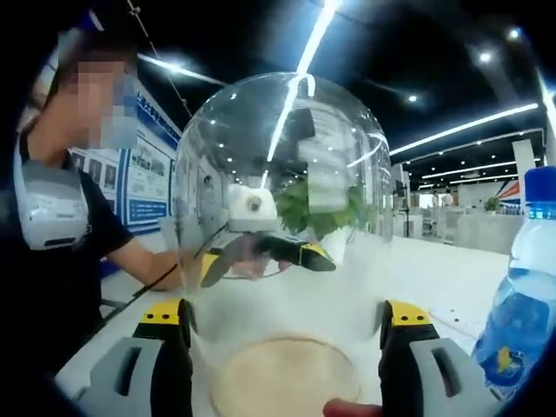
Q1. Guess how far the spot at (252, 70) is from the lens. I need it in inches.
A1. Approximately 76.6 inches

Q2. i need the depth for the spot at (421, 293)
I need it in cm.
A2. Approximately 29.6 centimeters

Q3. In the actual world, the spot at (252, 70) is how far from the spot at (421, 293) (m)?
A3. Approximately 2.803 meters

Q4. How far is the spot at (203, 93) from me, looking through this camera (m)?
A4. Approximately 2.281 meters

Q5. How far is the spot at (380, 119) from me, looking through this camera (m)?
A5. Approximately 2.733 meters

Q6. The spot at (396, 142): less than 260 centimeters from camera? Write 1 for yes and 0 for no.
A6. 0

